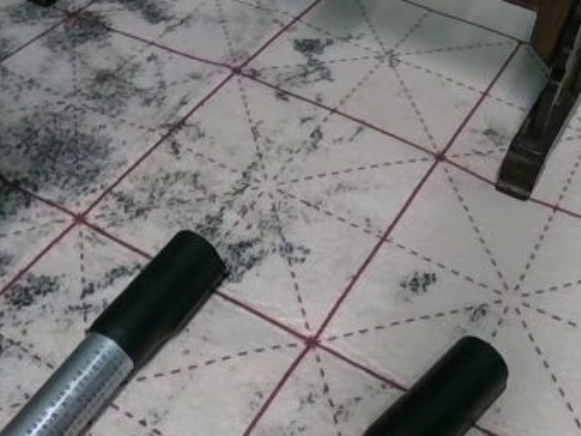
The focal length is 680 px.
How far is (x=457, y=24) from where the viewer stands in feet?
1.104

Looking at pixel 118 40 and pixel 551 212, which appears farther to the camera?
pixel 118 40

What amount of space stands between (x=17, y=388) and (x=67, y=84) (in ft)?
0.491

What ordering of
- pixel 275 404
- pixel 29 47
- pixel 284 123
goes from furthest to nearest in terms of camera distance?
pixel 29 47
pixel 284 123
pixel 275 404

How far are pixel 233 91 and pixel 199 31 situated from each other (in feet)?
0.163

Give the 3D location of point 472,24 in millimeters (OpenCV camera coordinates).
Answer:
(91, -97, 337)

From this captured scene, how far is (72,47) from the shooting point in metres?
0.326

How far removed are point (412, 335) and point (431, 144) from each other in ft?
0.308

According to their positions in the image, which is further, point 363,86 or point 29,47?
point 29,47

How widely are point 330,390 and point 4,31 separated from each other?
0.800ft

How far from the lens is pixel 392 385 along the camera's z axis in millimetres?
204

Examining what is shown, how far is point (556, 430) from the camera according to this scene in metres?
0.192

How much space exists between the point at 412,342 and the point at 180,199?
0.340 ft

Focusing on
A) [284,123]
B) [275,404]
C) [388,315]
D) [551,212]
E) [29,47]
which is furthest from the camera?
[29,47]

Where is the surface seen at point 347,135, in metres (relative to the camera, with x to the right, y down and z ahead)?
(0.024, -0.034, 0.280)

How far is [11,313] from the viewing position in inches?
8.89

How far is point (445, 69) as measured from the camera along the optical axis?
0.311 metres

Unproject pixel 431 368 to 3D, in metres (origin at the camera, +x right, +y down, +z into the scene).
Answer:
(0.041, 0.044, 0.193)

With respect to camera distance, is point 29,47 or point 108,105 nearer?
point 108,105

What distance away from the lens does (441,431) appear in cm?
18.0

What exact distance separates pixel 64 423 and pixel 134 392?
0.078 feet

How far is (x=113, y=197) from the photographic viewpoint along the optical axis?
0.853 ft

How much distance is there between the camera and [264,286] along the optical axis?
231mm
